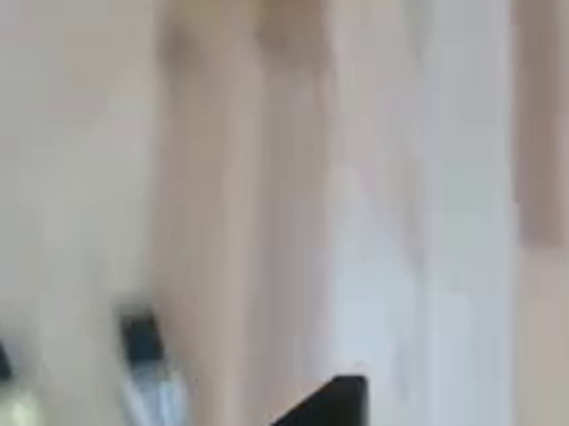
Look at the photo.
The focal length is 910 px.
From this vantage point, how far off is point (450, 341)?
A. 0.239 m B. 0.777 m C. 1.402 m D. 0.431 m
D
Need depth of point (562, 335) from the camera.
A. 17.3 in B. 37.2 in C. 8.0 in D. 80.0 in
A
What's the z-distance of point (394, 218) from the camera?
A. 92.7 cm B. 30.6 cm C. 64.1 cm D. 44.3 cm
D
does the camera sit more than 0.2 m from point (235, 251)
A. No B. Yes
B
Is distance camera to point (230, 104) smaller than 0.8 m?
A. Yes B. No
A
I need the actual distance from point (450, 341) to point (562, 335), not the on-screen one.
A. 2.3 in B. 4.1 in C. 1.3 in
A
